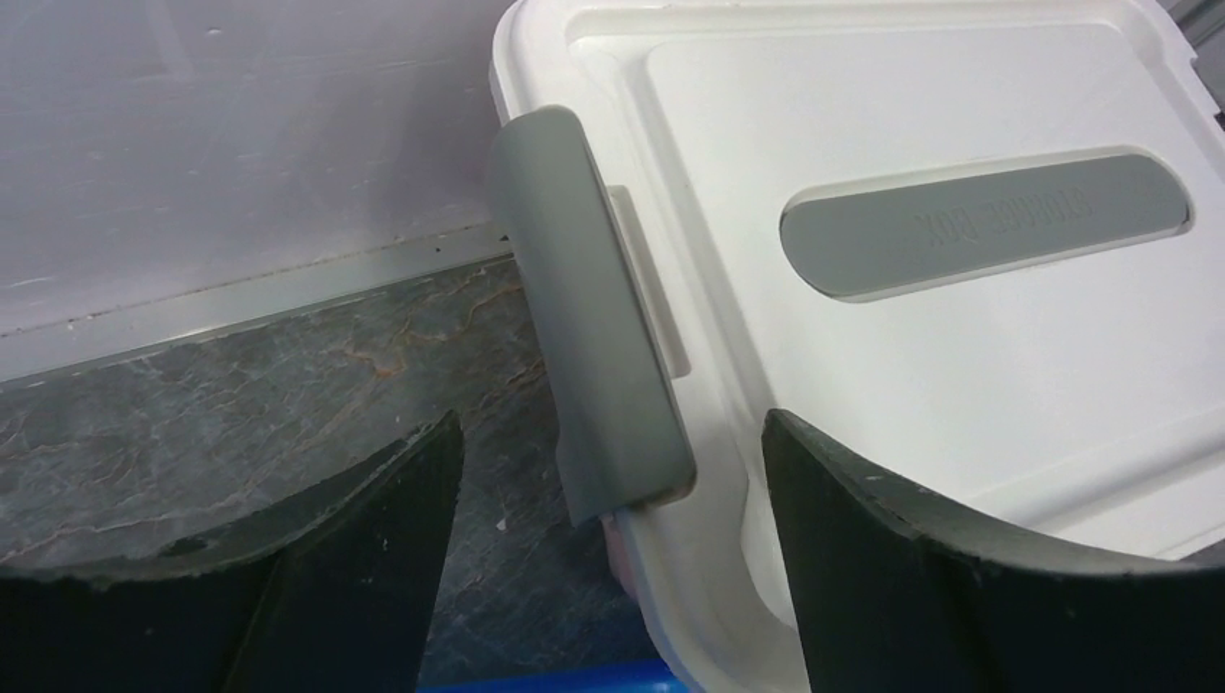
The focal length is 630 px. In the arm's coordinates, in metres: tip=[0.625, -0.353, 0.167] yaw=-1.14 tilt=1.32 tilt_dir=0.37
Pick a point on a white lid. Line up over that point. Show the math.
White lid: pixel (1023, 383)
Going straight down, the gripper lands at: (614, 426)
Gap right in the image: about 0.111 m
Gap up in the image: about 0.015 m
Image right, in the arm's axes = (cos(yaw), sin(yaw)) = (cos(-1.14), sin(-1.14)) = (0.418, -0.909)
Image up, in the arm's axes = (-sin(yaw), cos(yaw)) = (0.909, 0.418)
Move = gap right * image right + gap up * image up = 0.111 * (0.418, -0.909) + 0.015 * (0.909, 0.418) = (0.060, -0.095) m
Target = tip + move = (0.625, -0.353) + (0.060, -0.095) = (0.685, -0.448) m
Distance to move = sqrt(0.060^2 + (-0.095)^2) = 0.112 m
Lined up already (within 0.02 m)? 0.112 >= 0.02, so no
